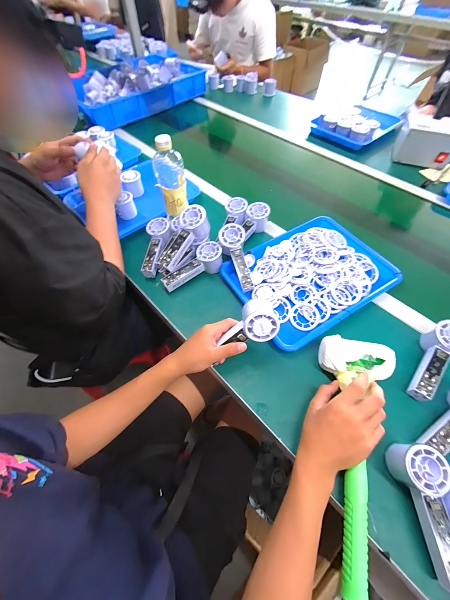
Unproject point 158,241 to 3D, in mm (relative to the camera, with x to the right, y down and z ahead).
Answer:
(-163, -143, 595)

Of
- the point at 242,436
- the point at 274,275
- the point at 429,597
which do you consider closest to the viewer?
the point at 429,597

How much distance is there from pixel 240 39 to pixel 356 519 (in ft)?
6.52

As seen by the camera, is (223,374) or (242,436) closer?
(223,374)

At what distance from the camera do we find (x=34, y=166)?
0.59m

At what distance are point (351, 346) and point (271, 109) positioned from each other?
1.31 m

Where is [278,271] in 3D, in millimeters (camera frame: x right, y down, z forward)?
(120, -63, 545)

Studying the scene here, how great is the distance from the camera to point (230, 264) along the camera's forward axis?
1.872ft

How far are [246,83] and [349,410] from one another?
1.50 m

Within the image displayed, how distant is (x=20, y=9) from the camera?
324 mm

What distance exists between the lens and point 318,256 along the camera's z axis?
1.896 ft

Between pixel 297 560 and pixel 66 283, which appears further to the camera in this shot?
pixel 66 283

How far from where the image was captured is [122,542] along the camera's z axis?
36.1cm

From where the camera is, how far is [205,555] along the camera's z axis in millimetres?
476

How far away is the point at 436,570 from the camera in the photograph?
0.30m

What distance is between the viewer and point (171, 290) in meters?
0.55

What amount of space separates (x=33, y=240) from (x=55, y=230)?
0.03 meters

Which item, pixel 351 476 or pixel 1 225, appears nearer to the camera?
pixel 1 225

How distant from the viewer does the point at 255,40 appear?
4.393 feet

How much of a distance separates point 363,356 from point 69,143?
785 mm

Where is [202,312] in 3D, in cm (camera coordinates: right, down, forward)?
(-5.2, 3.0, 56.7)

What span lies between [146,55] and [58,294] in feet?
4.79

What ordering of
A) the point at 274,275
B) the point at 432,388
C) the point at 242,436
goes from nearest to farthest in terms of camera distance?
1. the point at 432,388
2. the point at 274,275
3. the point at 242,436
